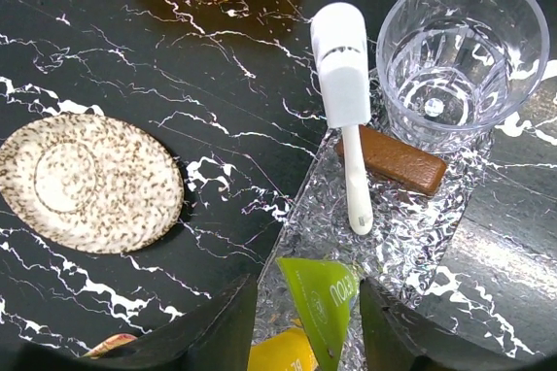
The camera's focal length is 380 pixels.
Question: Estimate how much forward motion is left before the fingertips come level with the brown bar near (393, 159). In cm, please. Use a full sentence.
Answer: The forward offset of the brown bar near (393, 159) from the gripper's fingertips along the tool axis is 8.2 cm.

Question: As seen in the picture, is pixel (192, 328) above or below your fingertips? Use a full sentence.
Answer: Pixel (192, 328) appears below the fingertips in the picture.

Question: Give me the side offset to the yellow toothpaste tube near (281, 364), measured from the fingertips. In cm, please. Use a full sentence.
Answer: The lateral move that lines the hand up with the yellow toothpaste tube near (281, 364) is 1.3 cm left.

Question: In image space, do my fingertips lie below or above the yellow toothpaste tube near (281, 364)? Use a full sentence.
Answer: The fingertips appear above the yellow toothpaste tube near (281, 364) in the photo.

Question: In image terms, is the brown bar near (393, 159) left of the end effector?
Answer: no

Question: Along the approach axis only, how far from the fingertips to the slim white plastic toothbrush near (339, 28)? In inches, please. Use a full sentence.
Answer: Counting only the direction the gripper points, the slim white plastic toothbrush near (339, 28) is ahead of the jaw tips by 0.9 in.

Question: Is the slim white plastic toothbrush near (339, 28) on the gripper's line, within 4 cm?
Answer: no

